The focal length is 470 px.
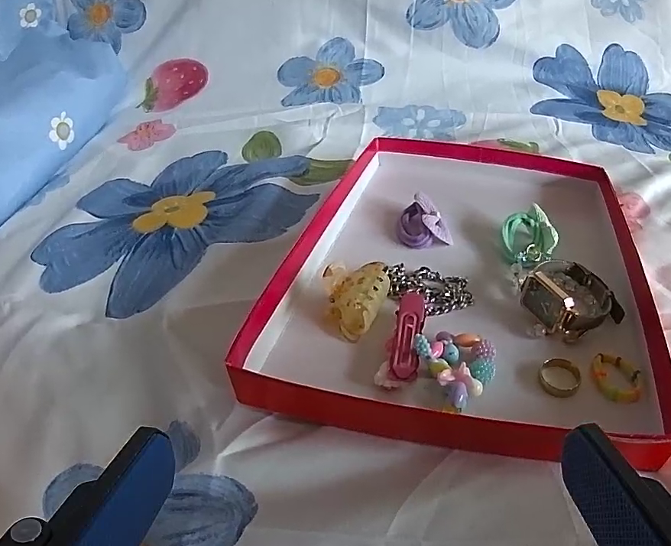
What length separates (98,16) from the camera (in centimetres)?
63.4

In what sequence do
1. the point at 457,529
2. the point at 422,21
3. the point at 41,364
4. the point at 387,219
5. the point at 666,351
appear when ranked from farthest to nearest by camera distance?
the point at 422,21
the point at 387,219
the point at 41,364
the point at 666,351
the point at 457,529

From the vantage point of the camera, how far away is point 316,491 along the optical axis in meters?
0.183

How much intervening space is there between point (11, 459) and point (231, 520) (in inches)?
6.48

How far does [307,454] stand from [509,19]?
64.5 cm

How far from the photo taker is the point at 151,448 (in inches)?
3.69

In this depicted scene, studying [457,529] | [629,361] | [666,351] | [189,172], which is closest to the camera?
[457,529]

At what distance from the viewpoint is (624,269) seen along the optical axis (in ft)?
0.900

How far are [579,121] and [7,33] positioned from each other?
2.930 feet

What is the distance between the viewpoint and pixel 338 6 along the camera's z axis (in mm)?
595

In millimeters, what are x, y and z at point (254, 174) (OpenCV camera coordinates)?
(-81, -97, 455)

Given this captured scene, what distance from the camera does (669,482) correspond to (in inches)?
6.03

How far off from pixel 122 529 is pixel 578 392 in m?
0.215

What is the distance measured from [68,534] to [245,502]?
5.13 inches

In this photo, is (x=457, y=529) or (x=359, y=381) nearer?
(x=457, y=529)

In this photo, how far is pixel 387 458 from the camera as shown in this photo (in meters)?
0.192

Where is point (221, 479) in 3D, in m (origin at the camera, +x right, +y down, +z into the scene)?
(-0.053, 0.092, 0.194)

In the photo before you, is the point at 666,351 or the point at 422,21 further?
the point at 422,21

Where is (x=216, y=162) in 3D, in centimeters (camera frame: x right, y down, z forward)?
(-13.8, -12.7, 52.5)

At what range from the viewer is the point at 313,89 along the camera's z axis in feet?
2.019

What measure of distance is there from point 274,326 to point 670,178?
43.1cm

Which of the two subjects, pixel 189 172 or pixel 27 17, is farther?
pixel 27 17

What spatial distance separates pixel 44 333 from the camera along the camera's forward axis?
0.311m
